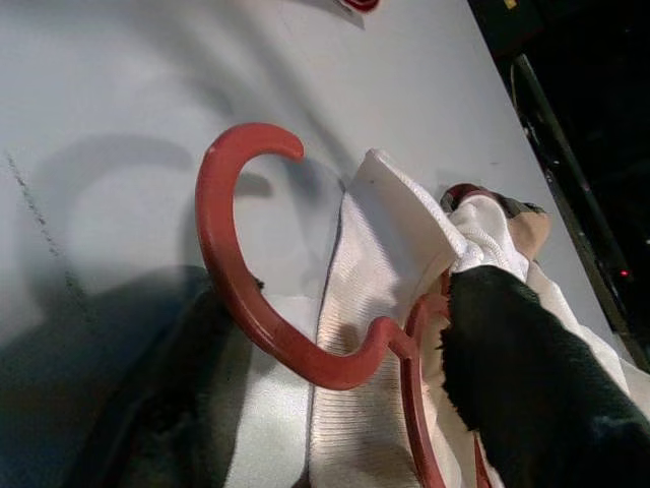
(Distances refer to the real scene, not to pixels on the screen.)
(1) Judging from the image, how far is the point at (223, 112) from the point at (393, 188)?
Solution: roughly 6.0 cm
(2) Judging from the image, how far is the point at (519, 317) from the point at (333, 289)?
Solution: roughly 6.2 cm
(3) Judging from the image, how far is the point at (342, 271) from the point at (308, 272)?
Solution: roughly 1.4 cm
(4) Okay, the point at (393, 188) versus the point at (536, 234): which one's closer to the camera?
Solution: the point at (393, 188)
(5) How far into the scene is the point at (519, 317), counting from the camera?
Solution: roughly 7.5 cm
(6) If I'm looking through this camera, how far away is the point at (333, 289)?
Solution: roughly 12.8 cm
(7) How far is the point at (342, 271) from me, looking through this camera?
Solution: roughly 13.2 cm
